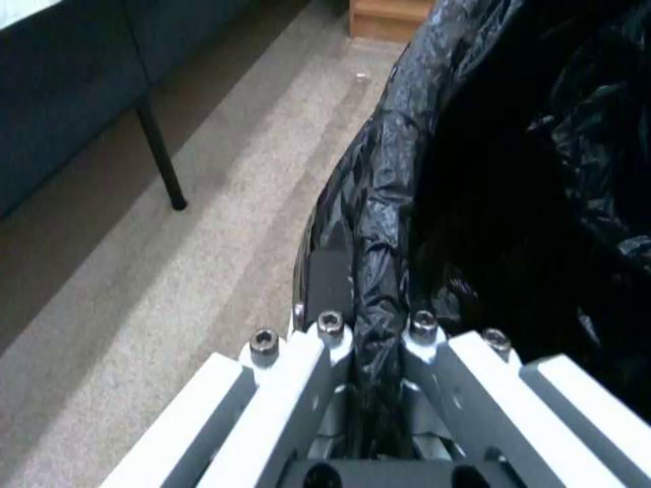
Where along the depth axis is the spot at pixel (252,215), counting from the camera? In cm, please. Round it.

About 62 centimetres.

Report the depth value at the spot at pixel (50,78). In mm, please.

About 379 millimetres.

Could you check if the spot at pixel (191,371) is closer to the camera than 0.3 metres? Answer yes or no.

No.

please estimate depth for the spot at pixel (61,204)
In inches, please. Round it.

About 26 inches.

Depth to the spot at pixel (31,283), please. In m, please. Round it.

About 0.56 metres.

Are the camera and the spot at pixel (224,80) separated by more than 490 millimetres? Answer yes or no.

Yes.

